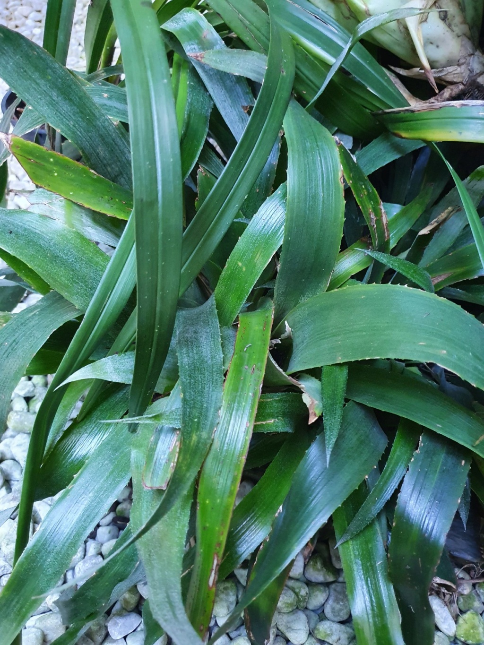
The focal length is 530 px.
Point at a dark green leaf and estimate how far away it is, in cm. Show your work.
Pixel: (229, 459)
Endpoints: (197, 632), (267, 301)
Size in pixels = √((267 − 197)² + (632 − 301)²) = 338 px
Real size ≈ 22.6 cm
Depth = focal length × real size / size in pixels = 530 × 22.6 / 338 = 35.4 cm
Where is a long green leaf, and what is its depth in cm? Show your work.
Pixel: (72, 359)
Endpoints: (15, 558), (131, 217)
Size in pixels = √((131 − 15)² + (558 − 217)²) = 360 px
Real size ≈ 27.4 cm
Depth = focal length × real size / size in pixels = 530 × 27.4 / 360 = 40.3 cm
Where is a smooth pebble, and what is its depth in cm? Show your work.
Pixel: (443, 616)
Endpoints: (432, 595), (453, 637)
Size in pixels = √((453 − 432)² + (637 − 595)²) = 47 px
Real size ≈ 3.9 cm
Depth = focal length × real size / size in pixels = 530 × 3.9 / 47 = 44.0 cm
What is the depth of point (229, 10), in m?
0.51
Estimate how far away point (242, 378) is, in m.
0.37
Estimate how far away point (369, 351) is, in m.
0.37
